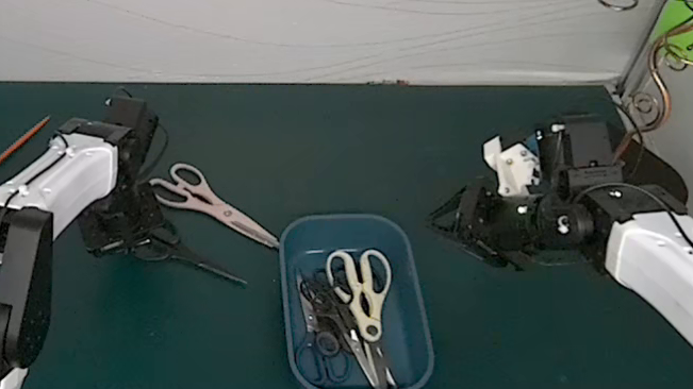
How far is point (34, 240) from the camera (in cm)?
59.4
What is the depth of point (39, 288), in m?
0.610
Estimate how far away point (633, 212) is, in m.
0.635
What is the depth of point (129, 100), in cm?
90.6
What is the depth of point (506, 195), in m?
0.811
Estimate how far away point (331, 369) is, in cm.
92.6
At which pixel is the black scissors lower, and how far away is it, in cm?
(346, 332), 94.3 cm
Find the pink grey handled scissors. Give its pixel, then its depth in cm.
(185, 185), 111.2 cm
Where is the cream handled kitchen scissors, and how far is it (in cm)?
(362, 283), 98.2 cm
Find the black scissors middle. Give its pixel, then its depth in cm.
(161, 241), 105.2 cm
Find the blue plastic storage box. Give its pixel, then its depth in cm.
(357, 313), 96.2 cm
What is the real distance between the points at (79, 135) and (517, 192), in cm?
46.2
